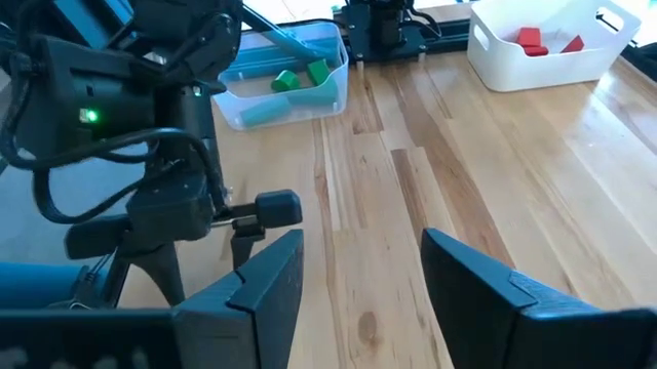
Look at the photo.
Operator: Is pixel (604,122) more distant from the camera than 70 cm?
Robot: No.
Operator: how far away is pixel (488,44) from the camera in this shot
Robot: 48.7 cm.
Operator: depth from camera for pixel (393,311)
Robot: 31.0 cm.
Operator: Which one's further back, pixel (438,89) or pixel (198,195)?
Robot: Pixel (438,89).
Operator: the depth at pixel (76,258)?
Robot: 24.2 cm.
Operator: Say how far pixel (393,311) is from pixel (198,195).
Robot: 20.5 cm.
